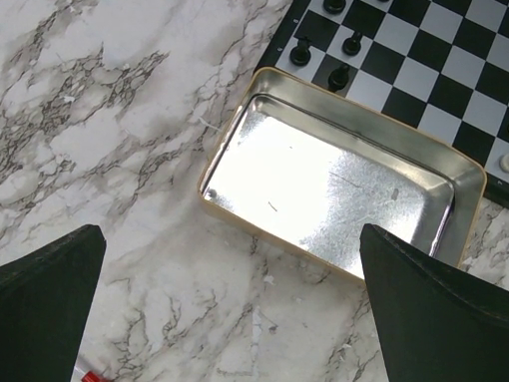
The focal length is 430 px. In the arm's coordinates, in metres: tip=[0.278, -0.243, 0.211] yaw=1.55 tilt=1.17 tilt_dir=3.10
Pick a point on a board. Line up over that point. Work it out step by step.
Board: at (463, 55)
Spot straight below the gripper: (226, 276)
Gap right in the picture ≈ 0.205 m
Gap up in the picture ≈ 0.188 m
Picture right, in the arm's axes = (cos(yaw), sin(yaw)) = (cos(1.55), sin(1.55)) = (0.021, 1.000)
Picture up, in the arm's axes = (-sin(yaw), cos(yaw)) = (-1.000, 0.021)
Move = gap right × picture right + gap up × picture up = 0.205 × (0.021, 1.000) + 0.188 × (-1.000, 0.021) = (-0.184, 0.209) m
Goal = tip + move = (0.278, -0.243) + (-0.184, 0.209) = (0.094, -0.034) m
Length of the move = √((-0.184)² + 0.209²) = 0.278 m
Lined up already (within 0.02 m)? 0.278 ≥ 0.02, so no
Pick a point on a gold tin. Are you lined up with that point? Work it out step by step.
Gold tin: at (323, 185)
Spot straight below the gripper: (226, 276)
Gap right in the picture ≈ 0.078 m
Gap up in the picture ≈ 0.074 m
Picture right, in the arm's axes = (cos(yaw), sin(yaw)) = (cos(1.55), sin(1.55)) = (0.021, 1.000)
Picture up, in the arm's axes = (-sin(yaw), cos(yaw)) = (-1.000, 0.021)
Move = gap right × picture right + gap up × picture up = 0.078 × (0.021, 1.000) + 0.074 × (-1.000, 0.021) = (-0.072, 0.080) m
Goal = tip + move = (0.278, -0.243) + (-0.072, 0.080) = (0.206, -0.163) m
Length of the move = √((-0.072)² + 0.080²) = 0.108 m
Lined up (within 0.02 m)? 0.108 ≥ 0.02, so no
